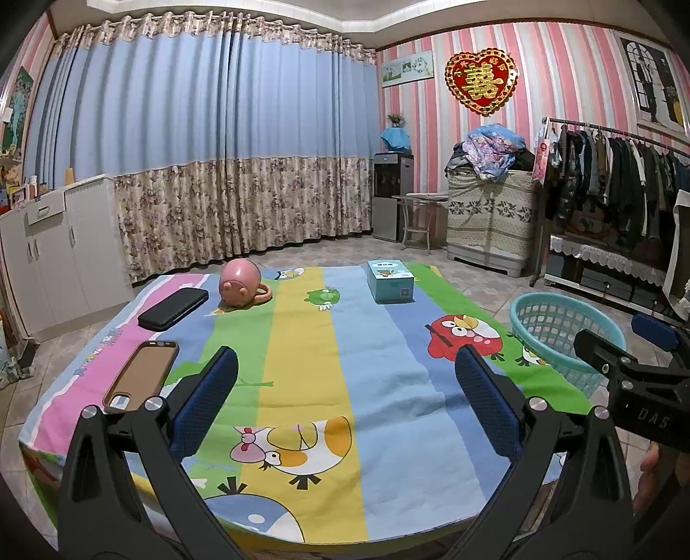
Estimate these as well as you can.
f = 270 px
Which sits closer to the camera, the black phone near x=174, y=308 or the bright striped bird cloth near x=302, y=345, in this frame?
bright striped bird cloth
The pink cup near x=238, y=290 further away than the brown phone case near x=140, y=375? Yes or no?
yes
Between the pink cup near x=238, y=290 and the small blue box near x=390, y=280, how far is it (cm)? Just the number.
27.2
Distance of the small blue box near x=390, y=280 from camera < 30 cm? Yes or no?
no
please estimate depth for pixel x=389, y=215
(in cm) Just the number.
300.7
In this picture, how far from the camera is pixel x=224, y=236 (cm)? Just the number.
230.7
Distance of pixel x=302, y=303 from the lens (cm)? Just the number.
47.5
